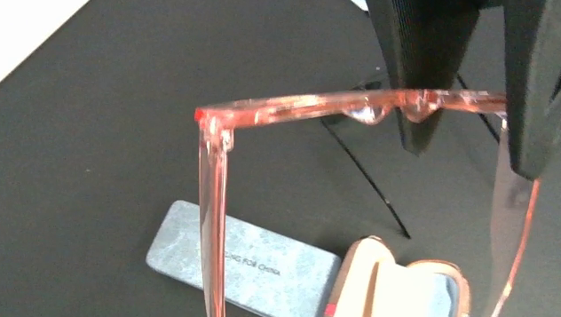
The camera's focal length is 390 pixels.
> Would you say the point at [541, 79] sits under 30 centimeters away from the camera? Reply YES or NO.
YES
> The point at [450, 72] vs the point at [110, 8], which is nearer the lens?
point at [450, 72]
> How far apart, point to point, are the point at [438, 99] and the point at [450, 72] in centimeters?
3.2
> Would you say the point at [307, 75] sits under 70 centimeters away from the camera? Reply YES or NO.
YES
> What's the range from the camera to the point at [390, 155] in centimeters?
40.2
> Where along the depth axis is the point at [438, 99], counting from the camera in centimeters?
14.7
